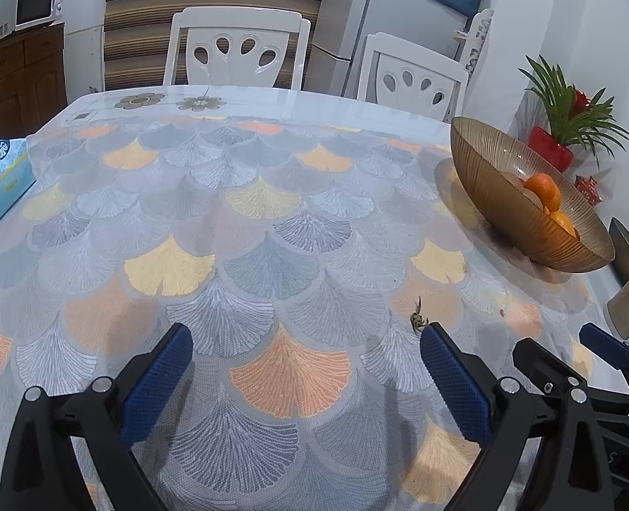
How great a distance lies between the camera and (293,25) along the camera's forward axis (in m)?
0.550

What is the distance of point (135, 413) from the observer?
6.0cm

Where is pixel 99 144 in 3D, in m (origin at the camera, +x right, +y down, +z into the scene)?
(-0.223, -0.114, 0.217)

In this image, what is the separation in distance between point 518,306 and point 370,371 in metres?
0.155

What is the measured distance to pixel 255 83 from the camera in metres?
0.629

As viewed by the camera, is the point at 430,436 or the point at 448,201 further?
the point at 448,201

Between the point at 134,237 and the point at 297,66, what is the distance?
0.664 meters

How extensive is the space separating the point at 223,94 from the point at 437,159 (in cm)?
35.9

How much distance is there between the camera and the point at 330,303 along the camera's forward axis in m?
0.161

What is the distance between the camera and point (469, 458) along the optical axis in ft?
0.351

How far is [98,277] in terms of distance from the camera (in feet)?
0.433

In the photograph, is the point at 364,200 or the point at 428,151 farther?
the point at 428,151

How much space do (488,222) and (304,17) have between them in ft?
5.376

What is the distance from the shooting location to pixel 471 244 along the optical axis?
23.5 cm

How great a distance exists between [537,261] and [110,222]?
0.381m

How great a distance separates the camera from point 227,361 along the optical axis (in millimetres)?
125

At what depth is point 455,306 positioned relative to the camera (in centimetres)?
18.0

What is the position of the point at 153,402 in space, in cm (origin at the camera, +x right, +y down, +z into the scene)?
(-5.1, 4.8, 7.2)

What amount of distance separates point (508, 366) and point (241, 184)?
0.795 ft

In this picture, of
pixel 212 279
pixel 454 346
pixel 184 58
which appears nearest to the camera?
pixel 454 346

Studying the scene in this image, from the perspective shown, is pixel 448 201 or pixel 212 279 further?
pixel 448 201

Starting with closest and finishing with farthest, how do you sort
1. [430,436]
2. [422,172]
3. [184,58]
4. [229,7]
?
1. [430,436]
2. [422,172]
3. [229,7]
4. [184,58]

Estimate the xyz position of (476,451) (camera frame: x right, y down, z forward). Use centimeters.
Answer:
(9.0, 10.8, 11.0)
